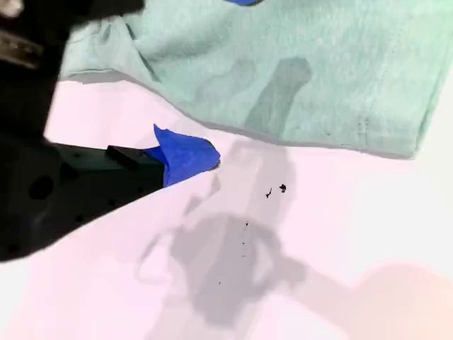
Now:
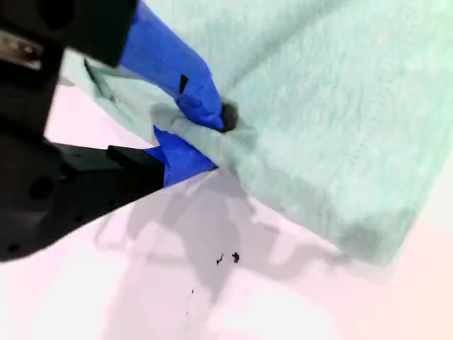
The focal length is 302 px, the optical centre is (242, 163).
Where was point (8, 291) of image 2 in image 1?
[65, 277]
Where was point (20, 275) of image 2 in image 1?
[78, 261]
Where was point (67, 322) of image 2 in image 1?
[130, 288]
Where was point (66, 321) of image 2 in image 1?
[129, 288]
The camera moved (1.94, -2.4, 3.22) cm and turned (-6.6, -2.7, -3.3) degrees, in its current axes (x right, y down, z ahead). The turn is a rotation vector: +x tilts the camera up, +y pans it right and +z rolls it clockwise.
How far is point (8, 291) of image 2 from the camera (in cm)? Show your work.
In image 1: (65, 277)
Lens distortion: too large to triangulate
Estimated depth ≈ 14.7 cm
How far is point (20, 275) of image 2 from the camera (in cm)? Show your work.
In image 1: (78, 261)
Lens distortion: too large to triangulate
Estimated depth ≈ 14.5 cm
